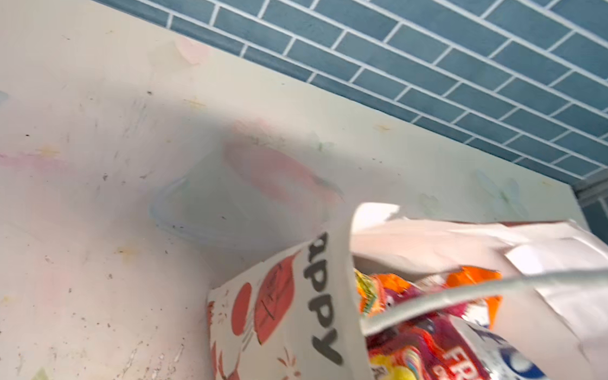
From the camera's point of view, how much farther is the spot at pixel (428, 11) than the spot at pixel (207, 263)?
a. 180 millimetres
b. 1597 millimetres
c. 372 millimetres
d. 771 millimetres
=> a
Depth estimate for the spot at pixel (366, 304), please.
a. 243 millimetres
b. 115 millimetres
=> a
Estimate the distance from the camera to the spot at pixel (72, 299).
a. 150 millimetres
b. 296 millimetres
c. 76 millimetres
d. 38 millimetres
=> b
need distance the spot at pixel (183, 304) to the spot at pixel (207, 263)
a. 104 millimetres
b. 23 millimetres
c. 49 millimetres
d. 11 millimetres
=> c
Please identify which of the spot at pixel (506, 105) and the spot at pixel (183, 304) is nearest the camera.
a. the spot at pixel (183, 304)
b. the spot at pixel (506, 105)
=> a
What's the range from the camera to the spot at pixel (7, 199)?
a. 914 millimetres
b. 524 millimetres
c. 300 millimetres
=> c
